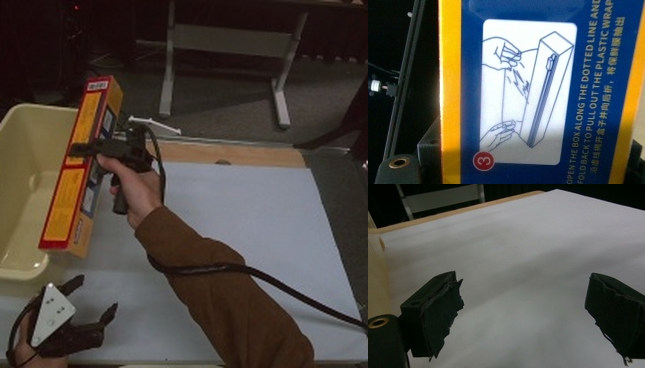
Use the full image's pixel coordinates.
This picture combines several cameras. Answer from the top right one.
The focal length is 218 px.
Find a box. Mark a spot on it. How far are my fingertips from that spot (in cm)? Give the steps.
Where the fingertips would meet: at (513, 130), depth: about 11.2 cm
Box: at (544, 114), depth: about 6.5 cm
Ahead = object depth - fingertip depth = 6.5 - 11.2 = -4.7 cm
Right of the fingertips: about 0.6 cm
Down from the fingertips: about -0.8 cm
Straight-line distance = sqrt(ahead^2 + right^2 + down^2) = sqrt((-4.7)^2 + 0.6^2 + (-0.8)^2) = 4.8 cm
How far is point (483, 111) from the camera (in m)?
0.066
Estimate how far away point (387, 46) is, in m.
0.878
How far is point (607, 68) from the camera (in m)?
0.061
